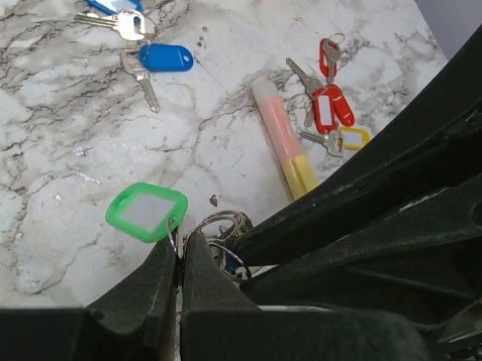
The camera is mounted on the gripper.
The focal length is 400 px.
1. To push the blue key at (160, 57) closer to the yellow tag at (355, 136), which way in the camera image should the gripper shove it, left or right?
right
2. After spinning the image half a turn, is the yellow tag at (355, 136) on the right-hand side?
no
